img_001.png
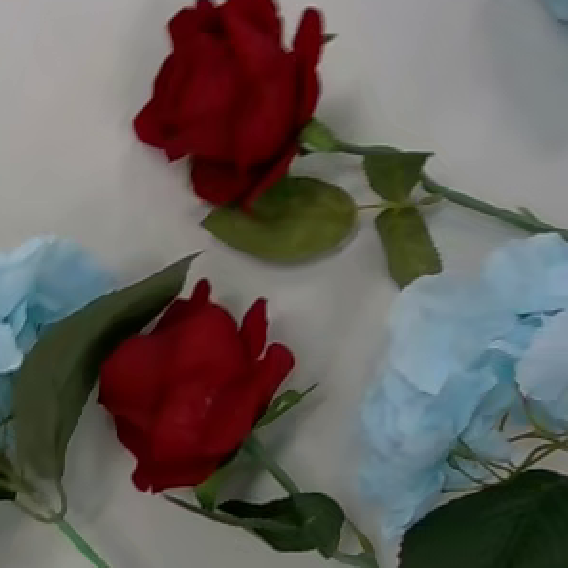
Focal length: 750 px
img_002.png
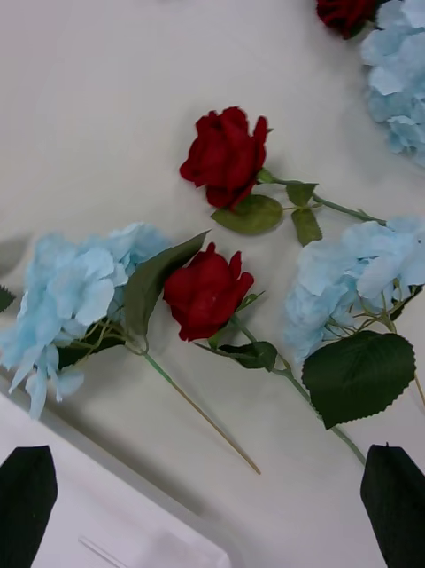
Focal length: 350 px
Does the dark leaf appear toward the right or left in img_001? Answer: Right.
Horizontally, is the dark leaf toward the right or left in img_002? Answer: Right.
